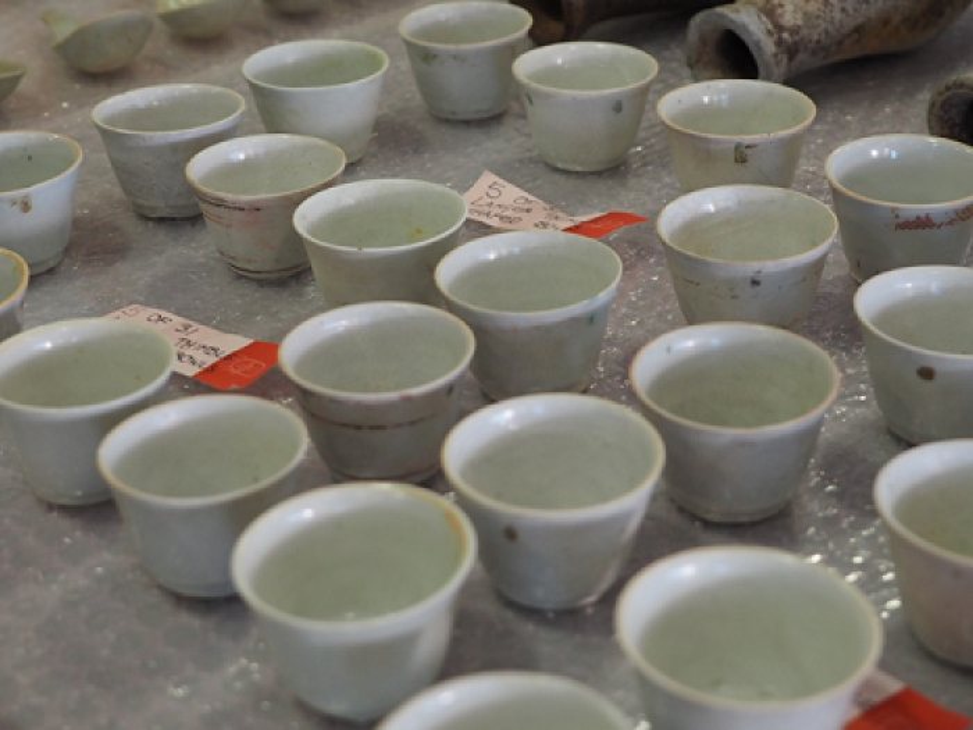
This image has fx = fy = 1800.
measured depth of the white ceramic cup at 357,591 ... 651 millimetres
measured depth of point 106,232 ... 932 millimetres
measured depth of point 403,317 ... 744 millimetres
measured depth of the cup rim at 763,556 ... 605 millimetres
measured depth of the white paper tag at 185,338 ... 814 millimetres
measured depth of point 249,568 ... 609 millimetres
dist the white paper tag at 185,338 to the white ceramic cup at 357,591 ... 208 millimetres
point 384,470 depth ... 705 millimetres
